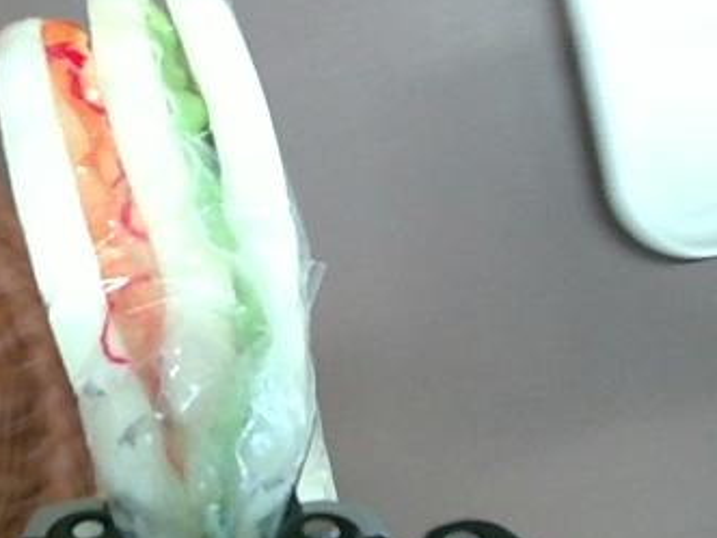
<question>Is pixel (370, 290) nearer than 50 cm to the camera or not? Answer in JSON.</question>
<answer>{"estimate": true}</answer>
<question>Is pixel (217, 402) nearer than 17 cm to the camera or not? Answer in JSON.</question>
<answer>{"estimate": true}</answer>
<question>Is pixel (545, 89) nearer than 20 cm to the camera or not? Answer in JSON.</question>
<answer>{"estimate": false}</answer>
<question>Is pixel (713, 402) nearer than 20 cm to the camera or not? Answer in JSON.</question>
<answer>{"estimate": false}</answer>
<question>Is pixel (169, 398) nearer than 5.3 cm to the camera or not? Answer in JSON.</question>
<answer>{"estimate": false}</answer>
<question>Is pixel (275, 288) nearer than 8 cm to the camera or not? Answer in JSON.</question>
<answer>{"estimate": false}</answer>
